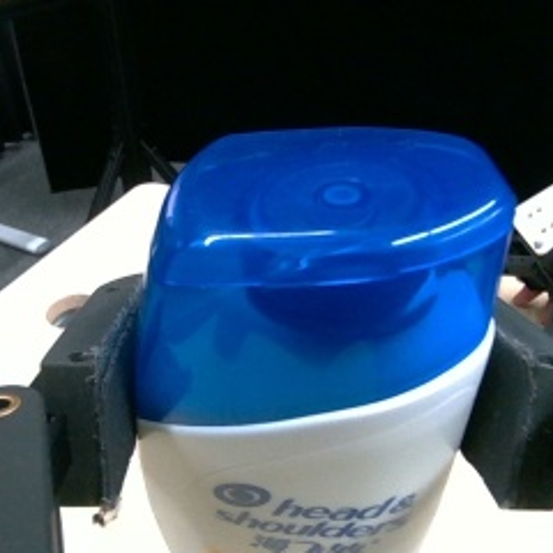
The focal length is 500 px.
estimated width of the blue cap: 5 centimeters.
